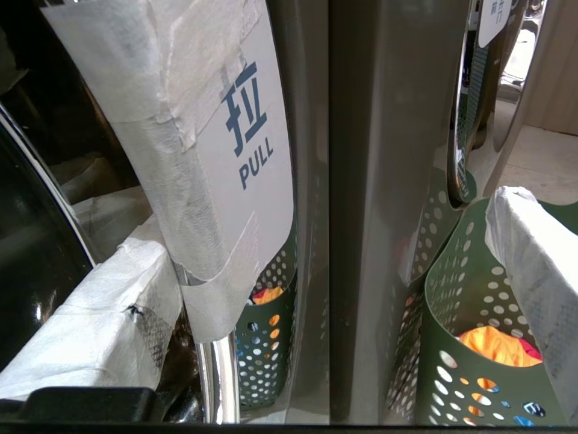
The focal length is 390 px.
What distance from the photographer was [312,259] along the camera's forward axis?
10.64 inches

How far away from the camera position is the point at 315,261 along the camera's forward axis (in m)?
0.27

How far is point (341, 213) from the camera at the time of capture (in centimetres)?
25.3

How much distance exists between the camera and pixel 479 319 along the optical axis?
57.8 centimetres

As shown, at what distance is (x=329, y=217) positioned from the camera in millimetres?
258

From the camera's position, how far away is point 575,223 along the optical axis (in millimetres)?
453

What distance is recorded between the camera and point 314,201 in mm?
246

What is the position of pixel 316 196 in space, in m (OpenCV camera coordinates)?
(0.017, -0.013, 0.245)

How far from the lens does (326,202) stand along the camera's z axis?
25.2 cm

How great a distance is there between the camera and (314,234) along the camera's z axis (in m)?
0.26

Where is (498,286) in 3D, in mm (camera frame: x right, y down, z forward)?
(299, 99, 539)
